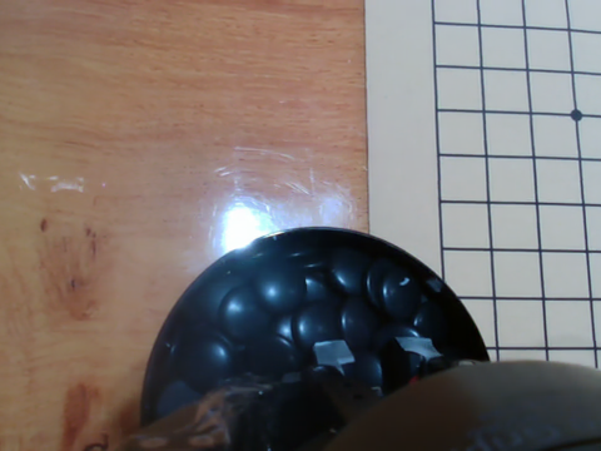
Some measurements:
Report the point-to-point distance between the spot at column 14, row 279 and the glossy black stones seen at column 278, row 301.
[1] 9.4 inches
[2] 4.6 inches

[2]

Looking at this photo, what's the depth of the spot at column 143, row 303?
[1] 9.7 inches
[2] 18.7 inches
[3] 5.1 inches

[1]

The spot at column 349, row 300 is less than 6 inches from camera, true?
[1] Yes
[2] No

[2]

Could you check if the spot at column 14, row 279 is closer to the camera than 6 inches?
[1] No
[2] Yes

[1]

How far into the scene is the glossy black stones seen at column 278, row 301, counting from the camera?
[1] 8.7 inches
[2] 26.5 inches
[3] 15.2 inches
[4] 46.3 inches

[1]

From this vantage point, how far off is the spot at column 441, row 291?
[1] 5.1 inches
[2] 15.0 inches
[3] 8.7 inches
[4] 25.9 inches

[3]

